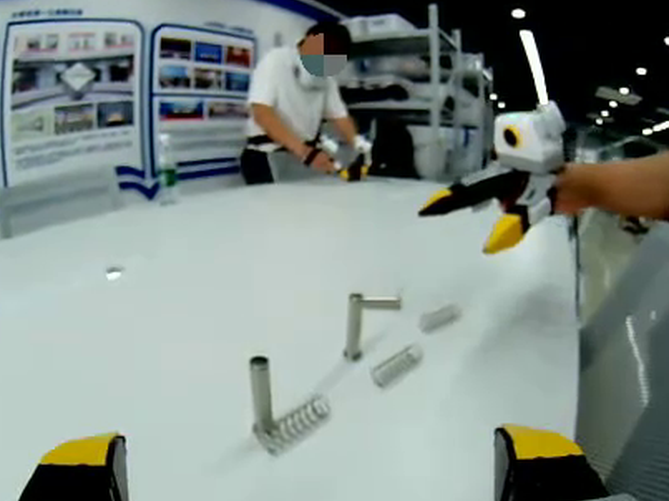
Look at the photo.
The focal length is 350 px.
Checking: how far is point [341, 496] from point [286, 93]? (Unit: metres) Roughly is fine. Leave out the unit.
1.50
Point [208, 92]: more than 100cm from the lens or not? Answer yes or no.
Yes.
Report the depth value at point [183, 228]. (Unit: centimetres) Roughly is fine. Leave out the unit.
70
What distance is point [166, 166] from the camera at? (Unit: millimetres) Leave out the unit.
931
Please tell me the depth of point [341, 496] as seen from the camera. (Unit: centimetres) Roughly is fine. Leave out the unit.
16
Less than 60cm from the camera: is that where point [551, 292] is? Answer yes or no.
Yes.
